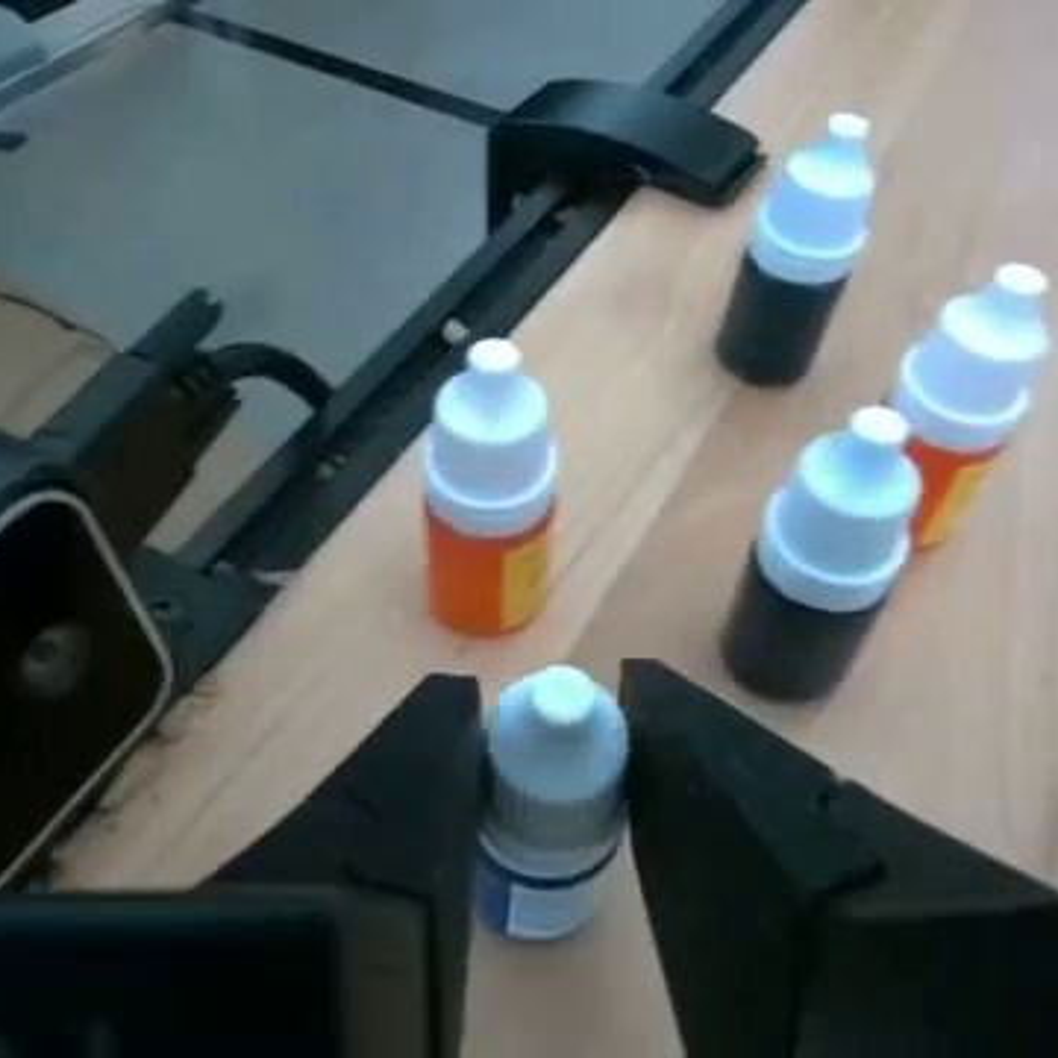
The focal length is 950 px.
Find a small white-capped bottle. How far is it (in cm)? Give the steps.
Location: (815, 210)
Endpoints: (744, 377), (860, 120)
Apparent size = √((860 - 744)² + (377 - 120)²) = 282 px
True size ≈ 4.8 cm
Distance = focal length × true size / apparent size = 950 × 4.8 / 282 = 16.2 cm
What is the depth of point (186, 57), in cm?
195.4
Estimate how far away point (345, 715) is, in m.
0.139
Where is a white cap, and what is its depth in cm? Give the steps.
Location: (836, 524)
Endpoints: (775, 495), (908, 518)
Apparent size = √((908 - 775)² + (518 - 495)²) = 135 px
True size ≈ 1.6 cm
Distance = focal length × true size / apparent size = 950 × 1.6 / 135 = 11.3 cm
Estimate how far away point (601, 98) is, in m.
0.228
